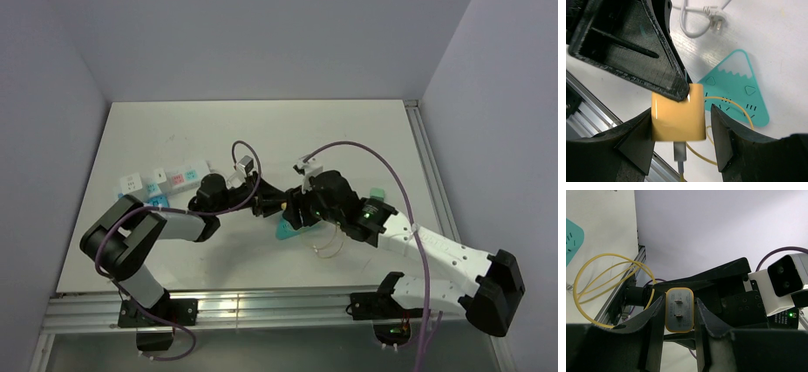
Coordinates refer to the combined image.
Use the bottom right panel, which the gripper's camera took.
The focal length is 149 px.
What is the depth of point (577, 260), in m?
0.251
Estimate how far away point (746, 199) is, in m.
0.565
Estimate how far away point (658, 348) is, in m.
0.094
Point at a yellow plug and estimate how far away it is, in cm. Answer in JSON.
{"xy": [679, 310], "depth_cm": 13.8}
